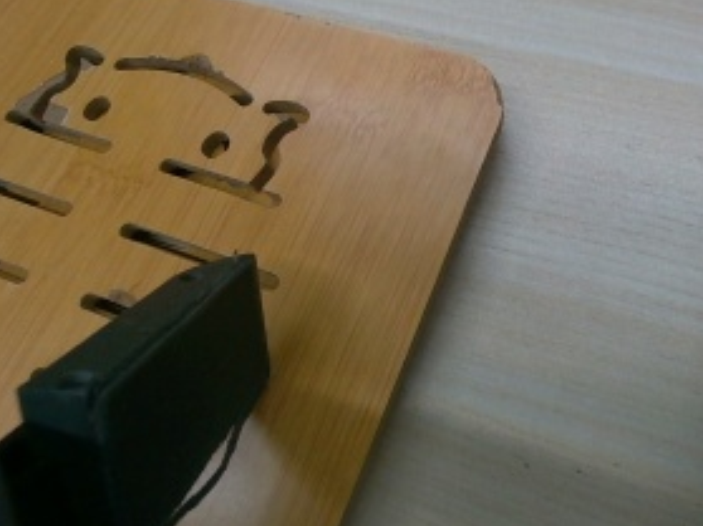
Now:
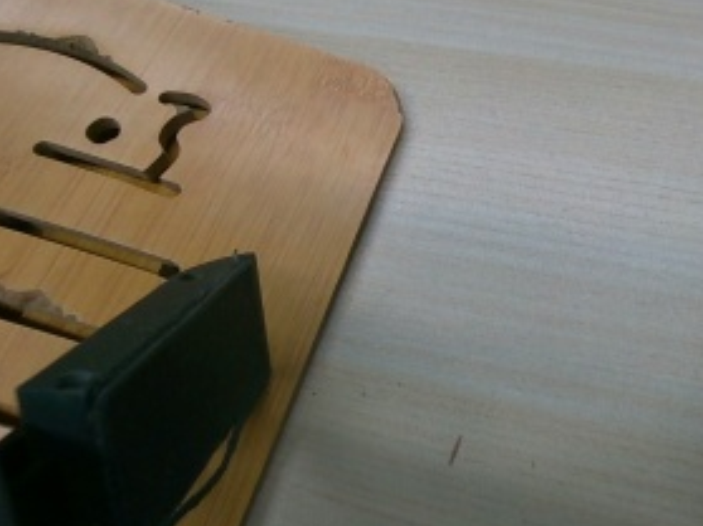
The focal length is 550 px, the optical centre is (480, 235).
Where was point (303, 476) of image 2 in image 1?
out of view
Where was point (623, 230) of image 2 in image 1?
out of view
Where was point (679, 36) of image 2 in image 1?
out of view
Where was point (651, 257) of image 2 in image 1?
out of view
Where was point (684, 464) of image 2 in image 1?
out of view
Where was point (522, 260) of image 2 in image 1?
out of view
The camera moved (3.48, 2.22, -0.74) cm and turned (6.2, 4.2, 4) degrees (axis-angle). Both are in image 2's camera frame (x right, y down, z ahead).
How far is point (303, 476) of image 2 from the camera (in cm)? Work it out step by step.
Match in image 1: out of view, so can't triangulate
Estimated depth ≈ 9.4 cm
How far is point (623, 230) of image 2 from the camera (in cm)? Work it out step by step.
Match in image 1: out of view, so can't triangulate
Estimated depth ≈ 11.3 cm
